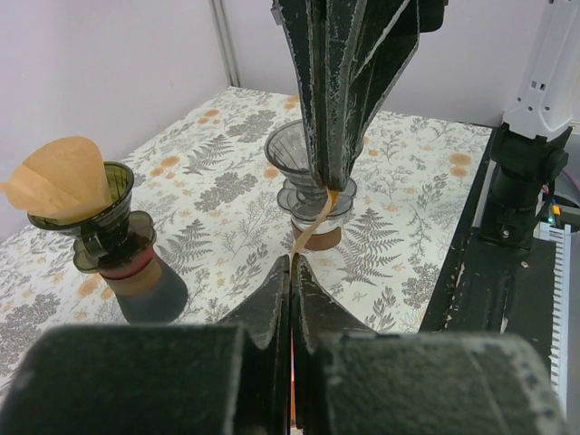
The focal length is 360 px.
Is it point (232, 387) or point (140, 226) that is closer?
point (232, 387)

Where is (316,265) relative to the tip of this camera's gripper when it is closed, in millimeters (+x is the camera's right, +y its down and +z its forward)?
(33, 49, 378)

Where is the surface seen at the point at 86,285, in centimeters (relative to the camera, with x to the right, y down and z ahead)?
(-32.4, 10.3, 54.7)

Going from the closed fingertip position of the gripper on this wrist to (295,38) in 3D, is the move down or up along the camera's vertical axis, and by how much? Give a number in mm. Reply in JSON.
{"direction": "up", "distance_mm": 79}

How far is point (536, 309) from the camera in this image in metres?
0.433

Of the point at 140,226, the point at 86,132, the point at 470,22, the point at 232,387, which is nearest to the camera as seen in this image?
the point at 232,387

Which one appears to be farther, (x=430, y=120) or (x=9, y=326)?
(x=430, y=120)

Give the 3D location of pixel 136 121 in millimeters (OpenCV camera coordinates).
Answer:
(-371, -226, 824)

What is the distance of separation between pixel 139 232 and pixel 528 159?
19.81 inches

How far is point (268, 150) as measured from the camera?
38.1cm

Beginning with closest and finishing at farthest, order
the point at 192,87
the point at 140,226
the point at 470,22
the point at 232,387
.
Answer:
the point at 232,387 → the point at 140,226 → the point at 470,22 → the point at 192,87

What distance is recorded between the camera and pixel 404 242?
539 millimetres

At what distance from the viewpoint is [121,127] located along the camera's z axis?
79.7 centimetres

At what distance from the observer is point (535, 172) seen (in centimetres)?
47.2

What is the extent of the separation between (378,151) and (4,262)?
707 mm

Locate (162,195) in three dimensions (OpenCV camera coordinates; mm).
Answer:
(-258, -45, 688)

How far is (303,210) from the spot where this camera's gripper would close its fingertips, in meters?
0.257

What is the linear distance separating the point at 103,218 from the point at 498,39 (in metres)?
0.757

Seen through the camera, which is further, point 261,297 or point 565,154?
point 565,154

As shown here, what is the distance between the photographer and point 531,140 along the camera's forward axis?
0.454 metres

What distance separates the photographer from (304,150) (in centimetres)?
42.4

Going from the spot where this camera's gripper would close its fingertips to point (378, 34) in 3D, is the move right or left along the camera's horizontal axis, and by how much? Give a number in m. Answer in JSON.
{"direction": "right", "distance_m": 0.032}

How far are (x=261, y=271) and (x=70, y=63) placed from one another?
1.800ft

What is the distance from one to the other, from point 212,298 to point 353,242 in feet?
0.743

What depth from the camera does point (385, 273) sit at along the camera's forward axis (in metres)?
0.502

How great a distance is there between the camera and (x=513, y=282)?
465 mm

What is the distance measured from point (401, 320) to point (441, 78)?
0.579m
